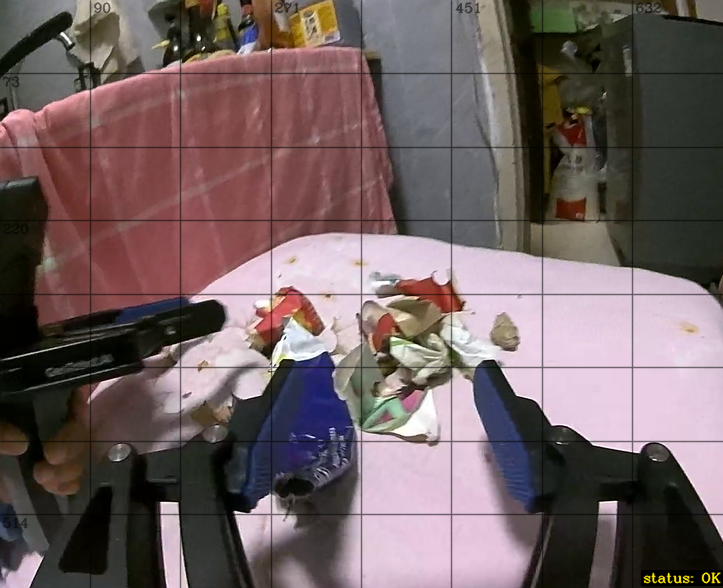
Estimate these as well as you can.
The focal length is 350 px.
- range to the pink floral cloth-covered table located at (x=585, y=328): 7in.
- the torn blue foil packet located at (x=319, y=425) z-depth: 6in.
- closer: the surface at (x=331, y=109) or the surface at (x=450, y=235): The surface at (x=331, y=109).
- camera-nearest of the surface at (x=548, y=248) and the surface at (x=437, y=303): The surface at (x=437, y=303).
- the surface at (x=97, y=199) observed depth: 10in.
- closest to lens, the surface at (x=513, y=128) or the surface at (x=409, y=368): The surface at (x=409, y=368).
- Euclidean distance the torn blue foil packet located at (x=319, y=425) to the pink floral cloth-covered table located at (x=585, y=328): 7in.
